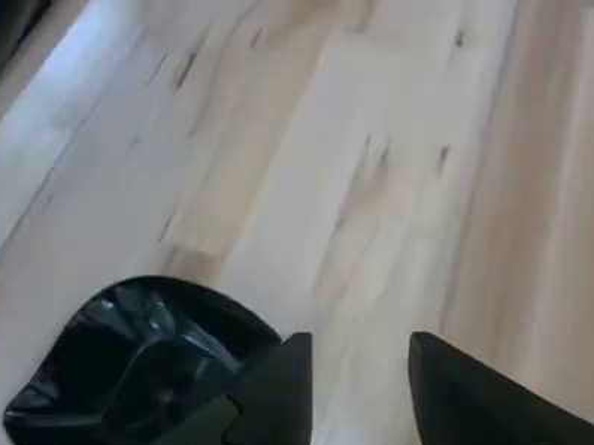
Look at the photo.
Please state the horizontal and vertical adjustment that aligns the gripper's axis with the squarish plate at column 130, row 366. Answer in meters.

Left by 0.088 meters; down by 0.048 meters.

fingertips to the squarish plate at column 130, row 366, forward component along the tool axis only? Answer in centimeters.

Roughly 7.6 centimeters.

